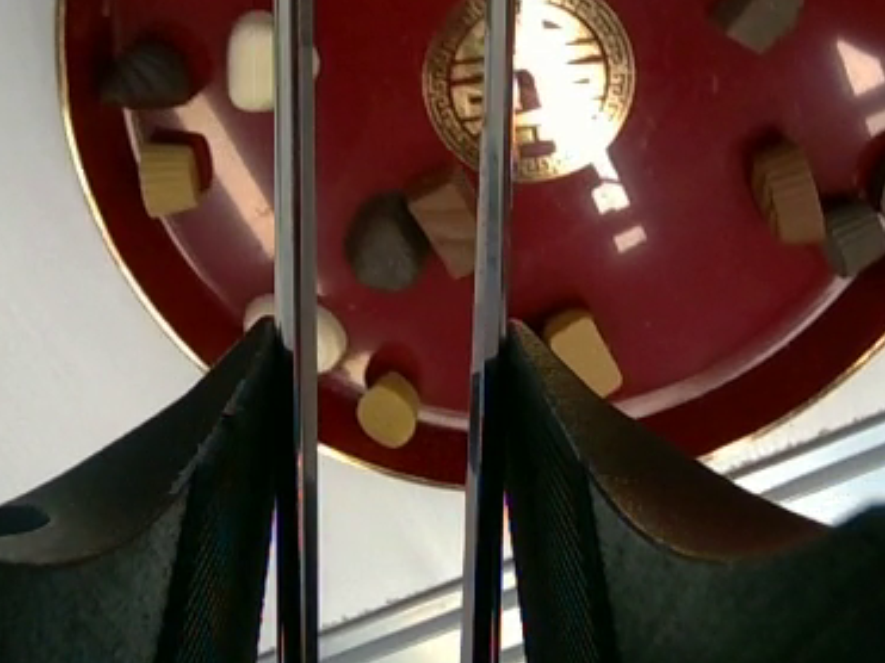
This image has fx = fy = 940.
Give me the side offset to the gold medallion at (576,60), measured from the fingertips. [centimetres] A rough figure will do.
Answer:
For the fingers to line up with the gold medallion at (576,60), the hand should shift 6 centimetres right.
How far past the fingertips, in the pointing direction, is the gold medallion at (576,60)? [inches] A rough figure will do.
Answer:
The gold medallion at (576,60) lies ahead of the gripper tips, along the gripper axis, by 6 inches.
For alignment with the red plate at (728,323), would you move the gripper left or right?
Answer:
Aligning the TCP with the red plate at (728,323) requires a shift to the right.
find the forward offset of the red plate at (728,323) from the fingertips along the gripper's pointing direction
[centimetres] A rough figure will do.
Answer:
The red plate at (728,323) lies ahead of the gripper tips, along the gripper axis, by 11 centimetres.
